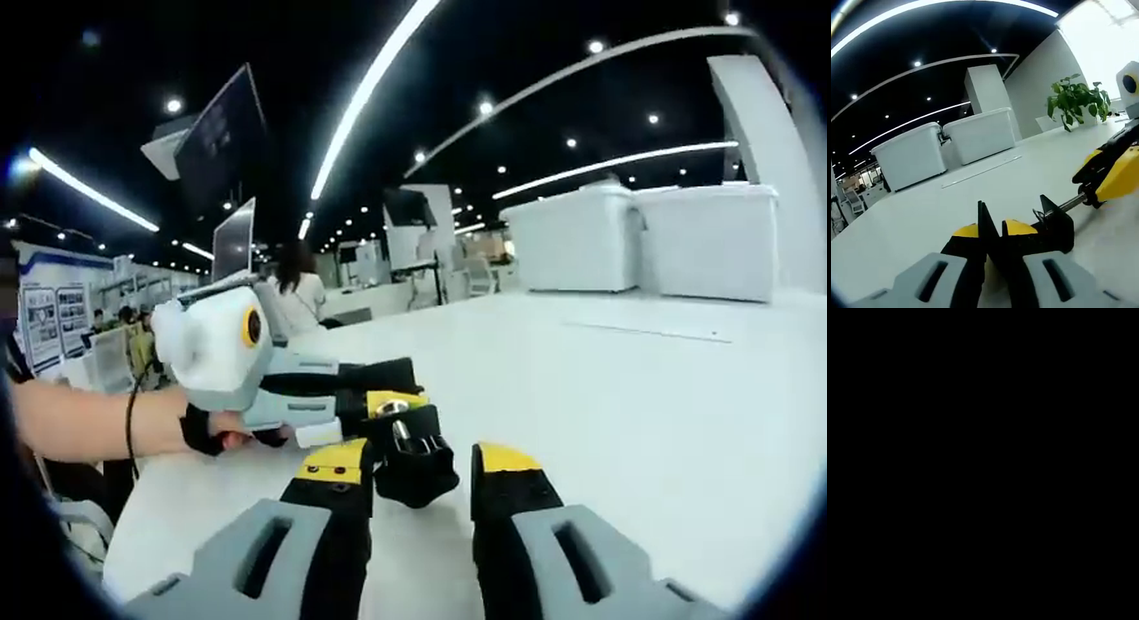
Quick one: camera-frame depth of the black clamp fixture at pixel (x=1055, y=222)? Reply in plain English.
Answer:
Looks like 8.2 centimeters.
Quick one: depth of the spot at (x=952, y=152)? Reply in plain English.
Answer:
Looks like 77.7 centimeters.
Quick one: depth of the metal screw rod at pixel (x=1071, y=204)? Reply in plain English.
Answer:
Looks like 9.5 centimeters.
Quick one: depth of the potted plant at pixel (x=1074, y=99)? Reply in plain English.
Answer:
Looks like 55.1 centimeters.
